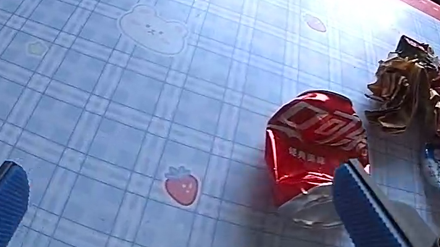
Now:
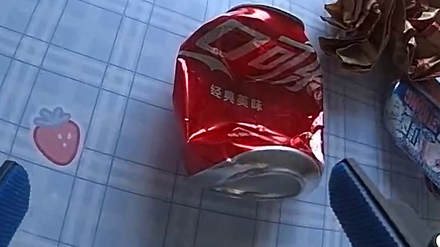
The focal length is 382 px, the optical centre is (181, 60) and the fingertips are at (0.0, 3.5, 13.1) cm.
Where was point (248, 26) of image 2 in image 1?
[312, 105]
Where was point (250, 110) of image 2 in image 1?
[316, 164]
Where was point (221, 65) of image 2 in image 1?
[295, 134]
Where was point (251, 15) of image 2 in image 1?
[314, 98]
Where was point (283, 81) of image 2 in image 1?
[339, 143]
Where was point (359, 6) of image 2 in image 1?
[394, 83]
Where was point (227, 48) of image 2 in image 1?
[299, 121]
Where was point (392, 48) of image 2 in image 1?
[424, 112]
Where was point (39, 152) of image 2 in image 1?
[170, 196]
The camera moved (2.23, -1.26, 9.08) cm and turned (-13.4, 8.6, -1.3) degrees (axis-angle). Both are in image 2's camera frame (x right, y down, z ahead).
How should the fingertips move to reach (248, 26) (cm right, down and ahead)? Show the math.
Match in image 1: (312, 105)
Lens distortion: small
Without the rotation = (312, 105) rotated by (13.4, -8.6, 1.3) degrees = (250, 17)
Shift in y = 17 - 26 = -9 px, too small to triangulate
Depth by eye ≈ 19.9 cm
Right of the camera = (x - centre x) · depth / focal length = (248 - 181) · 19.9 / 382 = 3.5 cm
Down from the camera = (y - centre y) · depth / focal length = (26 - 60) · 19.9 / 382 = -1.8 cm
From the fingertips = (right, down, depth) - fingertips = (3.5, -1.8, 19.9) - (0.0, 3.5, 13.1) = (3.5, -5.3, 6.8) cm
If I closed now, would that point be between the fingertips? no
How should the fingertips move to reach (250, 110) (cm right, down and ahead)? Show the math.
Match in image 1: (316, 164)
Lens distortion: too large to triangulate
Depth by eye ≈ 20.6 cm
Right of the camera = (x - centre x) · depth / focal length = (250 - 181) · 20.6 / 382 = 3.7 cm
Down from the camera = (y - centre y) · depth / focal length = (110 - 60) · 20.6 / 382 = 2.7 cm
From the fingertips = (right, down, depth) - fingertips = (3.7, 2.7, 20.6) - (0.0, 3.5, 13.1) = (3.7, -0.8, 7.5) cm
If I closed now, would that point be between the fingertips? no
